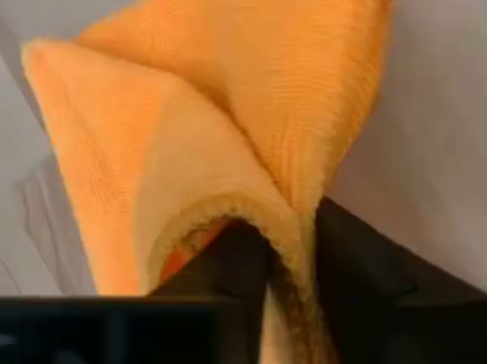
left or right to line up w/ the yellow towel at 205,95? -> left
Which direction along the image's vertical axis must the gripper shift to point at the yellow towel at 205,95? -> up
What's the approach distance from the fingertips to the yellow towel at 205,95? -> approx. 3.0 centimeters
